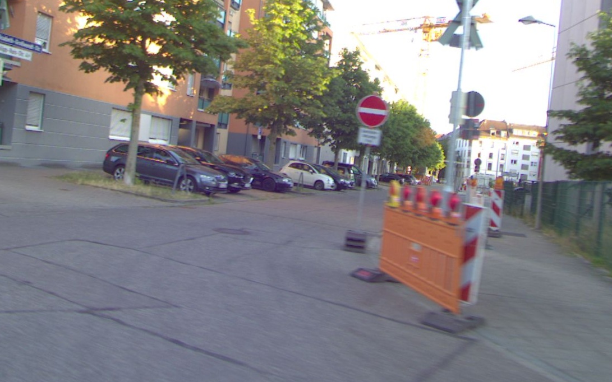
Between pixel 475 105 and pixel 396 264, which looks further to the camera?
pixel 475 105

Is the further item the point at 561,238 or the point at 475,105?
the point at 561,238

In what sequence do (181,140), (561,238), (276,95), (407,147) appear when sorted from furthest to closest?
(407,147) > (181,140) > (276,95) > (561,238)

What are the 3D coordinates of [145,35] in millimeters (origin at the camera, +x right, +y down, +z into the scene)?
(-4672, -4355, 15654)

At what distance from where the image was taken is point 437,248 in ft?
21.8

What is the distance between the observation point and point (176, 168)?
18.2 m

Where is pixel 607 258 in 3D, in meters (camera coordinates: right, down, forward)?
(6.01, 1.28, 11.48)

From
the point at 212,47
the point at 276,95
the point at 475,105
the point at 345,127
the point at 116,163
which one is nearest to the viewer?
the point at 475,105

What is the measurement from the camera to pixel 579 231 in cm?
1429

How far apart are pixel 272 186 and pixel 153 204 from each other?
1116 centimetres

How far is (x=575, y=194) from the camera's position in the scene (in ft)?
49.8

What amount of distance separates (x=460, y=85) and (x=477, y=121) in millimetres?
3896

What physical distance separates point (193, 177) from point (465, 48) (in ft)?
36.7

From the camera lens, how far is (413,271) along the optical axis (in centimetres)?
722

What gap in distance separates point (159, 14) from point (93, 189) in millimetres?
5173

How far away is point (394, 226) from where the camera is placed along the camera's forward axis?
7.83 metres

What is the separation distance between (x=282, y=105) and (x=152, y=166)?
984cm

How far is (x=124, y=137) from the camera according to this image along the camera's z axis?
25167mm

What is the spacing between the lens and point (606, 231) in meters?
11.6

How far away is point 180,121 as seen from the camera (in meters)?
31.2

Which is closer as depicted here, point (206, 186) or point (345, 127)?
point (206, 186)

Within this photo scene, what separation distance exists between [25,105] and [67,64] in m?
2.62

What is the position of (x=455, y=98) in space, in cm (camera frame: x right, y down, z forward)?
(250, -151, 937)
